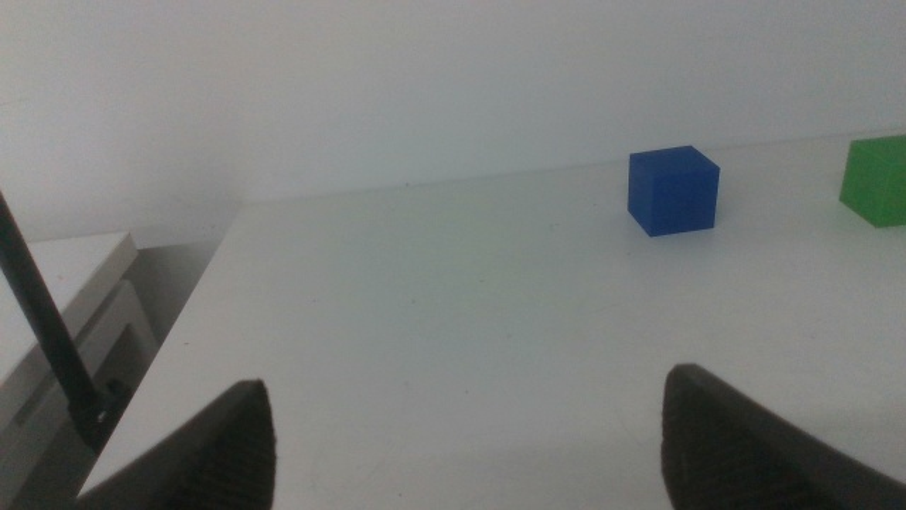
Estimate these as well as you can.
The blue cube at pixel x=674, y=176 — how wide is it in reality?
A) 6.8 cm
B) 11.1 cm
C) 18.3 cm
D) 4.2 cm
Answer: A) 6.8 cm
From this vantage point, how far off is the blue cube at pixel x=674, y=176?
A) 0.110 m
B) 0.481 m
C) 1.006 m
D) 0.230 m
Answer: B) 0.481 m
